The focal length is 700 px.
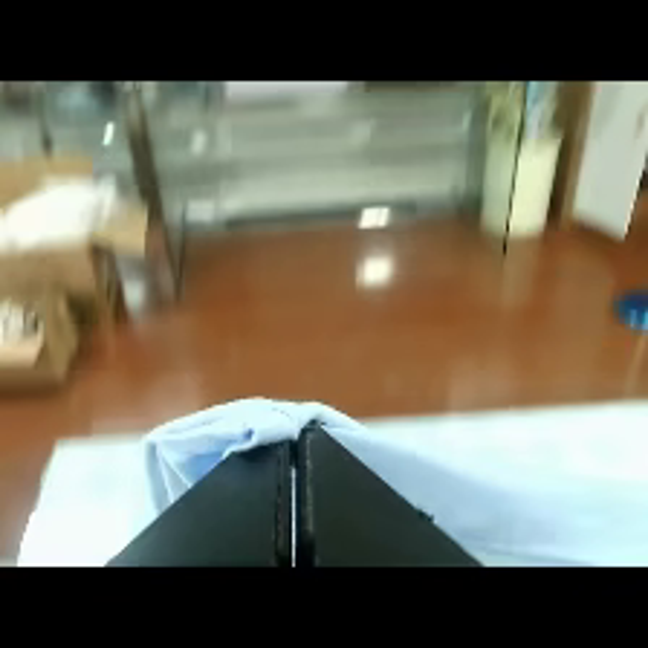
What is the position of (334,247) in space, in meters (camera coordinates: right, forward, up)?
(0.069, 1.481, 0.188)

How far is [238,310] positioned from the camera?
128.2 cm

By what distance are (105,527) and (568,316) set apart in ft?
2.725

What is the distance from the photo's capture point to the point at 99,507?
35.37 inches

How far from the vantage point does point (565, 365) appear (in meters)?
1.091

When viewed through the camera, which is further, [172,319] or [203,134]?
[203,134]

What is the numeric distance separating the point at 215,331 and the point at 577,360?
0.604m

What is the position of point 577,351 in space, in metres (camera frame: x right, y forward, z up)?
(0.443, 1.118, -0.026)

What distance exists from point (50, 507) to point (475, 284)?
83.9 cm

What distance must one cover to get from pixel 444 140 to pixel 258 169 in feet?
1.449

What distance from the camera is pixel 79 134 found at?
4.891 ft

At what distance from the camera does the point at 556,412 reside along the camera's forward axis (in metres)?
1.006

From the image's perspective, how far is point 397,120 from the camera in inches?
63.11

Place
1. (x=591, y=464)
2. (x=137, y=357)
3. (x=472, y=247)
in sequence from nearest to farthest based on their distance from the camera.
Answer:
1. (x=591, y=464)
2. (x=137, y=357)
3. (x=472, y=247)

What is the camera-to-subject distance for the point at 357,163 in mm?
1635

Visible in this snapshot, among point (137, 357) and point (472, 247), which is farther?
point (472, 247)

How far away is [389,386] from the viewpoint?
1.073 metres

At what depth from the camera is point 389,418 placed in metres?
1.014

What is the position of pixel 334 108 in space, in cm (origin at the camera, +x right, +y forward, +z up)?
(7.3, 157.2, 51.4)

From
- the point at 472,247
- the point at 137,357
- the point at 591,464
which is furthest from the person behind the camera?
the point at 472,247

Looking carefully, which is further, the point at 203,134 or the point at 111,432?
the point at 203,134

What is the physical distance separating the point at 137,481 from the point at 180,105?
90.9cm

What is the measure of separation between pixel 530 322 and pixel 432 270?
0.807 ft
